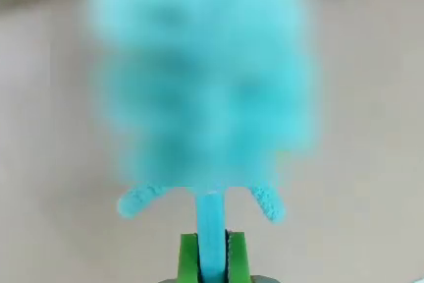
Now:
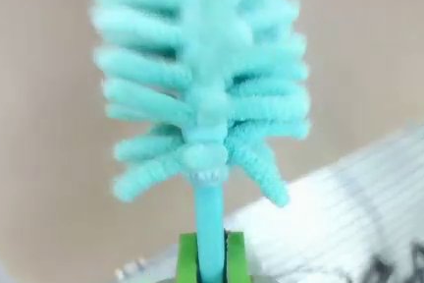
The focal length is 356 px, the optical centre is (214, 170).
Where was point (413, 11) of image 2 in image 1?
[384, 192]
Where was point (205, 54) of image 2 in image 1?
moved
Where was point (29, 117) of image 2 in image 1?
out of view
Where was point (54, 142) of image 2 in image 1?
out of view
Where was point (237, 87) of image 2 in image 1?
moved
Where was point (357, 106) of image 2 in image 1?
out of view
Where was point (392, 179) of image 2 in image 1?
out of view
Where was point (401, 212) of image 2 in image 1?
out of view
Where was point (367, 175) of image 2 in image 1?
out of view
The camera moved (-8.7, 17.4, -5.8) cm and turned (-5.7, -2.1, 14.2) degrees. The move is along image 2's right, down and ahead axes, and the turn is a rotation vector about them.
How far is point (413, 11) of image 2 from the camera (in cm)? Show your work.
In image 1: (384, 192)
Lens distortion: too large to triangulate
Depth by eye: about 43.8 cm
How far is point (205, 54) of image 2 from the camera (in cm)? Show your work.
In image 1: it moved, so can't triangulate
Depth by eye: about 9.2 cm
